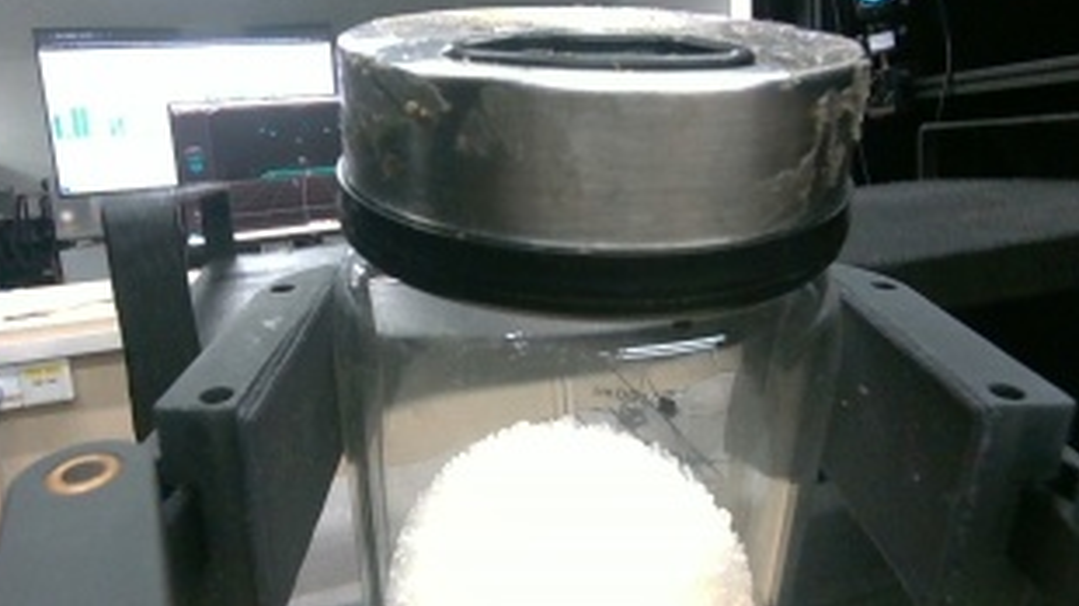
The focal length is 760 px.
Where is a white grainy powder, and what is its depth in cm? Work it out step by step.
Pixel: (572, 572)
Endpoints: (398, 548), (739, 548)
Size in pixels = 739 - 398 = 341 px
Physical size ≈ 3.7 cm
Depth = focal length · physical size / size in pixels = 760 · 3.7 / 341 = 8.2 cm
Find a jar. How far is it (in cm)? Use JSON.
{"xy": [593, 151], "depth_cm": 6.5}
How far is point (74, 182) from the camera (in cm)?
325.9
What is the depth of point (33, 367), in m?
1.26
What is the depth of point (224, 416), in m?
0.07
